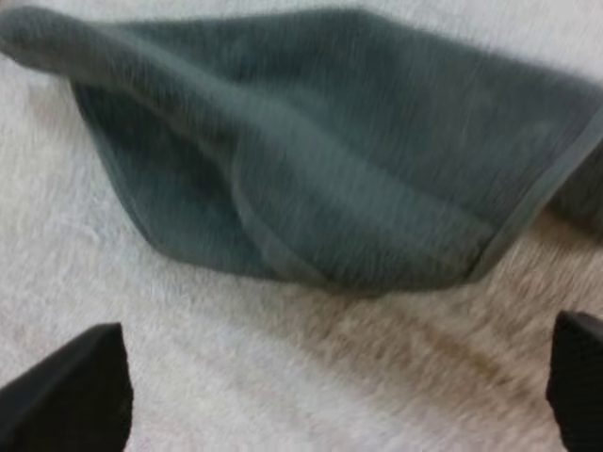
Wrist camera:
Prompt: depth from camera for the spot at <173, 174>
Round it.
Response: It's roughly 27 centimetres from the lens.

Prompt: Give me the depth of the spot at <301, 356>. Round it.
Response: The depth is 28 centimetres.

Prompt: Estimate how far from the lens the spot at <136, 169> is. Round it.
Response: The camera is 29 centimetres from the spot at <136, 169>.

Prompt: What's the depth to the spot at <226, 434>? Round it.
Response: The camera is 28 centimetres from the spot at <226, 434>.

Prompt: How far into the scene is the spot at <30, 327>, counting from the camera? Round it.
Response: It's 30 centimetres away.

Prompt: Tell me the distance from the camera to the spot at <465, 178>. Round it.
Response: That's 28 centimetres.

